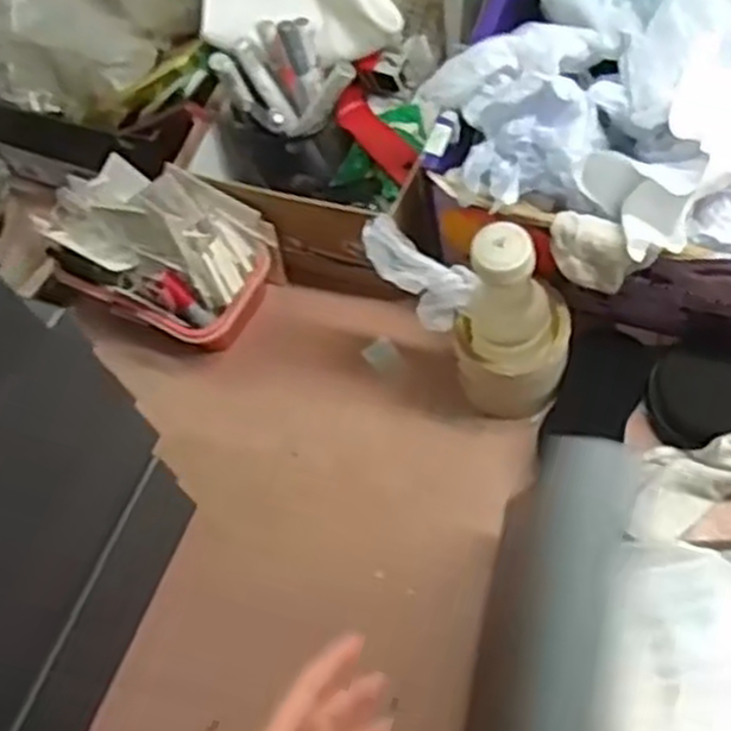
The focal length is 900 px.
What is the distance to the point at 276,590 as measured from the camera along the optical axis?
678mm

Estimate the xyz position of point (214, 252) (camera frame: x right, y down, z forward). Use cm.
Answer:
(-11.2, -8.7, 71.6)

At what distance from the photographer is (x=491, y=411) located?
0.706 meters

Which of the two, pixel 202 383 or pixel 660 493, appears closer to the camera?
pixel 660 493

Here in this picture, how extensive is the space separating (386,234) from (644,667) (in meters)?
0.334

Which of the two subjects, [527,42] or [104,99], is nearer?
[527,42]

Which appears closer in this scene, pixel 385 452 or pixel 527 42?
pixel 527 42

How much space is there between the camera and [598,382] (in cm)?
74.1

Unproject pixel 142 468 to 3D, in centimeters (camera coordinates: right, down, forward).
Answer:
(-14.5, 6.8, 63.6)

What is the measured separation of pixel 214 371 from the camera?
31.34 inches

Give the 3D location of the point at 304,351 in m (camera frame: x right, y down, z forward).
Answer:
(-0.049, -0.013, 0.786)

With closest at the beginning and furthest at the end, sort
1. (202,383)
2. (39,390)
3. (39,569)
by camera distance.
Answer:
(39,390), (39,569), (202,383)

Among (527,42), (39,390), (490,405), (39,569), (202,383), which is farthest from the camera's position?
(202,383)

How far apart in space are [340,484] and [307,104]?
314 mm

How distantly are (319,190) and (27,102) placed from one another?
0.235 metres

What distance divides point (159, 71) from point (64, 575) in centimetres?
43.6

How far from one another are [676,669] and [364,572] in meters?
0.236

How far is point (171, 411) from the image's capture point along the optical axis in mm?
780

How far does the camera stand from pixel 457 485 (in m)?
0.686

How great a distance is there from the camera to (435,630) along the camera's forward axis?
644 mm

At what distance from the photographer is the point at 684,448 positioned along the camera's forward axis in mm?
660

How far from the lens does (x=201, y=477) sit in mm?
737

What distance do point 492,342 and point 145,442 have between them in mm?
240
